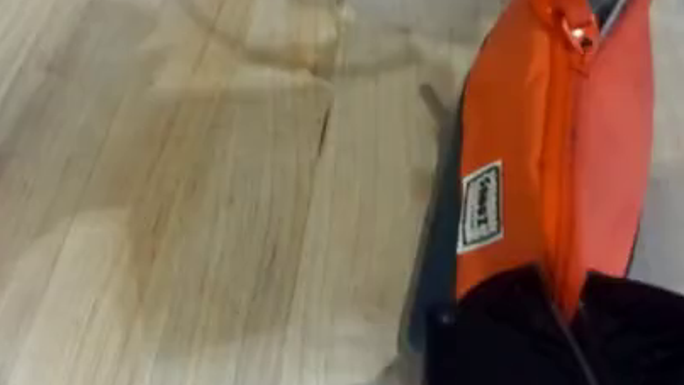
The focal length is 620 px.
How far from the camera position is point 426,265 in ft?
0.880

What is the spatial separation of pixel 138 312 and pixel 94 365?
0.024 metres

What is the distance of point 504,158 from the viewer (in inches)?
8.39

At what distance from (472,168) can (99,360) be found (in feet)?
0.502

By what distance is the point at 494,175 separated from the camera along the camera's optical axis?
21.6 cm

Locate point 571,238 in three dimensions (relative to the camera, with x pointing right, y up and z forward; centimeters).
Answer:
(7.2, -1.4, 18.6)

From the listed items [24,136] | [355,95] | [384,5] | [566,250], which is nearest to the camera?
[566,250]

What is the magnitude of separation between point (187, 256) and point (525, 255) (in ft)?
0.451

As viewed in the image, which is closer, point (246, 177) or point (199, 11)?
point (246, 177)

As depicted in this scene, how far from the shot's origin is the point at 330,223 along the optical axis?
0.274 meters

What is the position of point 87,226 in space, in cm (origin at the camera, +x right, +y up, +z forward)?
(-10.1, -1.4, 26.0)

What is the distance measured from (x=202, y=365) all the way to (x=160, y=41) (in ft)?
0.544

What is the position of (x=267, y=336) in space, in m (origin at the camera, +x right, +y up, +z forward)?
(-0.029, -0.056, 0.243)

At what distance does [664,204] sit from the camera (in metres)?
0.304

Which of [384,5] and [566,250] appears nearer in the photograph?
[566,250]

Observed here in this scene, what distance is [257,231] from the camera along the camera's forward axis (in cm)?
26.8

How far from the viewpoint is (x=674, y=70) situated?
1.182ft

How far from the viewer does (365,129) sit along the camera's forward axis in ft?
1.001

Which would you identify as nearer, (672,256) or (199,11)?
(672,256)

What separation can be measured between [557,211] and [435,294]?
8.5 cm

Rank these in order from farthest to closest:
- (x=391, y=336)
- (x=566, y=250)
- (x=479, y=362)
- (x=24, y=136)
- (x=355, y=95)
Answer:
(x=355, y=95) > (x=24, y=136) > (x=391, y=336) > (x=566, y=250) > (x=479, y=362)

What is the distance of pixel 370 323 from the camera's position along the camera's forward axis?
251 mm

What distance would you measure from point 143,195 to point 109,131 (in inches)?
1.46
